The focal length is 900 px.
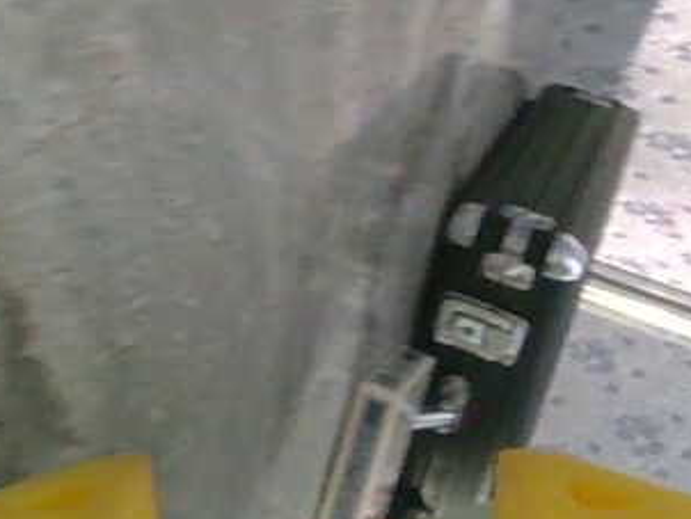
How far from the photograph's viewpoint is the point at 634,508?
7.8 centimetres

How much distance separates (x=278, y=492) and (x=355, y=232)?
95 millimetres

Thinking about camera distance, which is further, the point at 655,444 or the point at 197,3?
the point at 655,444

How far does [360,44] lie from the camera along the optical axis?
230 millimetres

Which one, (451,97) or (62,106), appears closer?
(62,106)

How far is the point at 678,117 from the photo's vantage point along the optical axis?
2.258 feet

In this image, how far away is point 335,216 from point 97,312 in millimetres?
118

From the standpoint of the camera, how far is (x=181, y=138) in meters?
0.158

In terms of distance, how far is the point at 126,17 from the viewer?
129 millimetres

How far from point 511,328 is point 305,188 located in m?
0.212

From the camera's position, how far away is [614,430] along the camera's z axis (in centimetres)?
90.9

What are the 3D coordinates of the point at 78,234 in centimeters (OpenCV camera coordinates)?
(-4.2, -0.4, 13.9)

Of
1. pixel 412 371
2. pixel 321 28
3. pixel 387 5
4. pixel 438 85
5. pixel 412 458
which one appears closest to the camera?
pixel 321 28

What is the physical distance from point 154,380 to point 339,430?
7.70 inches

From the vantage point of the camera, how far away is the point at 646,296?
3.090ft

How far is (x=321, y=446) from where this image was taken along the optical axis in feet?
1.156

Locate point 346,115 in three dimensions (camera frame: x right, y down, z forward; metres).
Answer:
(0.000, -0.039, 0.241)

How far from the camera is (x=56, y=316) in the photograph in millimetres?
142

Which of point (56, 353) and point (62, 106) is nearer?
point (62, 106)

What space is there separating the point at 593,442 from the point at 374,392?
0.592m

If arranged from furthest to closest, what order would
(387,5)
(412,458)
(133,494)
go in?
1. (412,458)
2. (387,5)
3. (133,494)

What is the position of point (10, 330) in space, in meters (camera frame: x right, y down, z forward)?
(-0.049, 0.010, 0.132)

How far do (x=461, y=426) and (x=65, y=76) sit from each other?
0.371 meters
